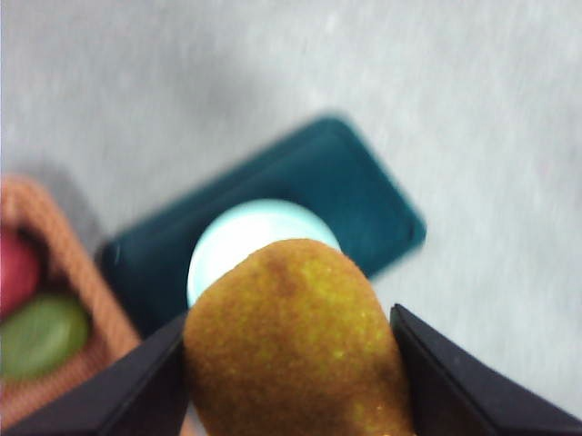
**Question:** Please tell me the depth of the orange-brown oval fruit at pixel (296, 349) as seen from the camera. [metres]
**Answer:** Approximately 0.092 m.

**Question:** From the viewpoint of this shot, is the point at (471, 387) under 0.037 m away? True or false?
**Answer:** False.

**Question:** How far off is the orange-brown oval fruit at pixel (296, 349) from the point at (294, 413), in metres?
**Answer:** Approximately 0.013 m.

